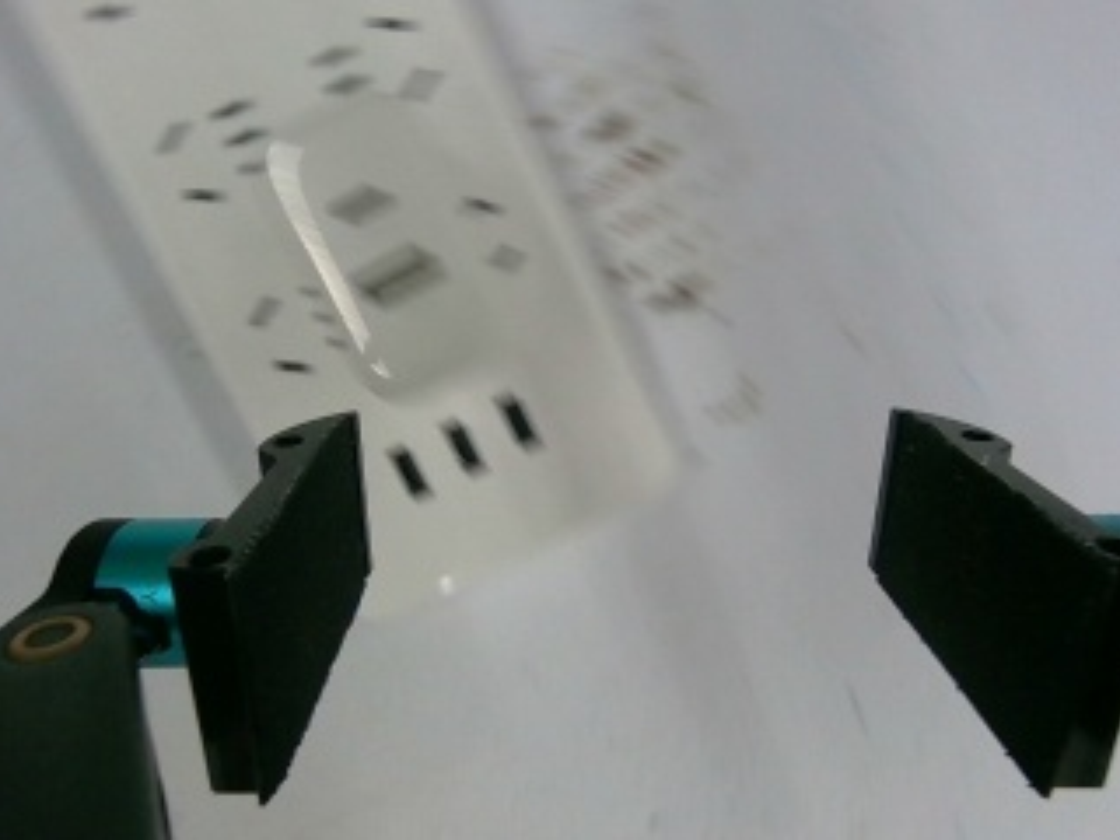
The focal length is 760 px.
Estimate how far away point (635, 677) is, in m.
0.216
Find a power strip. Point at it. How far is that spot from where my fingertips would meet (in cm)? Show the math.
Where the fingertips would meet: at (601, 463), depth ≈ 11.2 cm
Power strip: at (446, 334), depth ≈ 17.1 cm
Ahead = object depth - fingertip depth = 17.1 - 11.2 = 5.9 cm
Right of the fingertips ≈ -3.0 cm
Down from the fingertips ≈ -2.6 cm
Total distance = √(ahead² + right² + down²) = √(5.9² + (-3.0)² + (-2.6)²) = 7.1 cm
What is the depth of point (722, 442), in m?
0.204
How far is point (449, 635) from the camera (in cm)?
21.4
